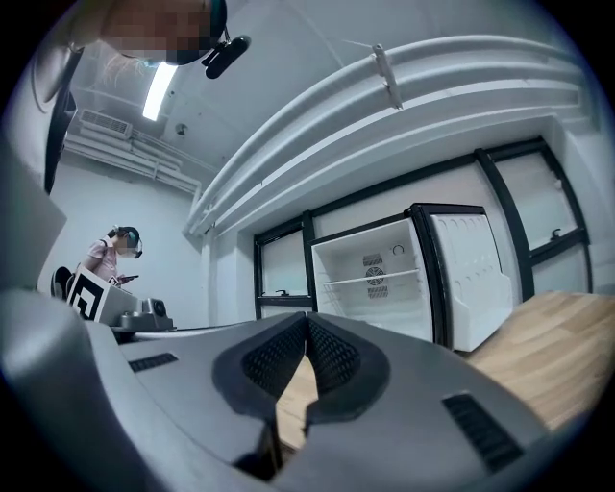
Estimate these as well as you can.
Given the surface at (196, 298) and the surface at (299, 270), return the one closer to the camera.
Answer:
the surface at (299, 270)
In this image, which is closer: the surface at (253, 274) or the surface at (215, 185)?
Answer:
the surface at (215, 185)
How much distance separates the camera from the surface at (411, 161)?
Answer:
85 cm
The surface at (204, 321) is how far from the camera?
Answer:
165 cm
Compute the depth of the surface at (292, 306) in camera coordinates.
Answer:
141 cm
